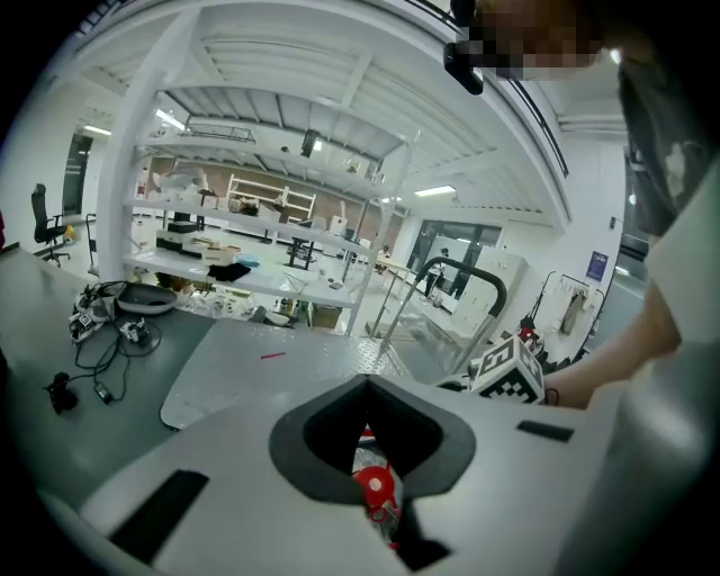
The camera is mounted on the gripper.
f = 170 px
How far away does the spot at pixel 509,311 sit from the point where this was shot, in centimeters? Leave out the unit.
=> 273.9
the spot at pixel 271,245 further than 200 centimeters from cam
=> Yes
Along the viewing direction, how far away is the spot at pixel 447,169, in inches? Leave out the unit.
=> 94.0
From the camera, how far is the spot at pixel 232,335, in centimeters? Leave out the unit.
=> 70.7
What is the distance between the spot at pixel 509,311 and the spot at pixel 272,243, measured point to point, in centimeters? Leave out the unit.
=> 639.3
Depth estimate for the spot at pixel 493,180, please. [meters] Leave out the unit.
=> 2.221
